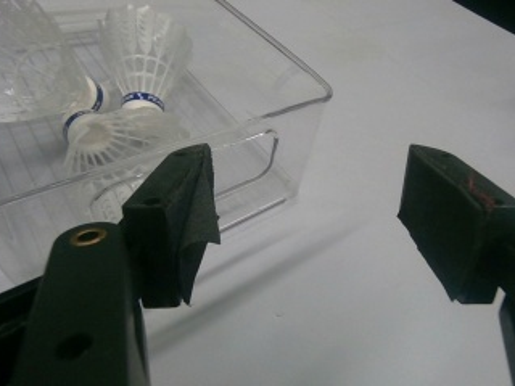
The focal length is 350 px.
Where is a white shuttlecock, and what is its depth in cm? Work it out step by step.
Location: (145, 42)
Edge pixels: (105, 57), (189, 57)
Size in the image = 189 - 105 = 84 px
Real size ≈ 5.4 cm
Distance = focal length * real size / size in the image = 350 * 5.4 / 84 = 22.5 cm
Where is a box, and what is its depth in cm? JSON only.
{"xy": [250, 98], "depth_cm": 29.5}
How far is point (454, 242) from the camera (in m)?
0.084
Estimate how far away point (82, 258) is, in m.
0.065
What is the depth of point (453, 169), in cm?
8.9
